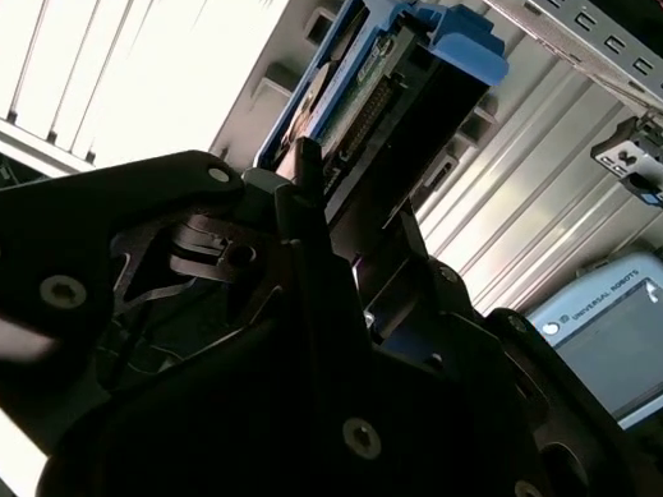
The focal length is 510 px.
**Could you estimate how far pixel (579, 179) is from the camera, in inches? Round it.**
It's 20in away.

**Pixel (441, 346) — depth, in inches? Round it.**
Around 4in.

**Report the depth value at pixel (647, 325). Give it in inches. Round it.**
22in from the camera.

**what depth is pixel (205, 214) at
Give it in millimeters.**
Somewhere near 106mm.

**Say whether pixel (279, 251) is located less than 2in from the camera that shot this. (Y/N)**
N

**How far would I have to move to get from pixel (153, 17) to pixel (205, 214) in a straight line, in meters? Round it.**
Around 0.39m, point to point.

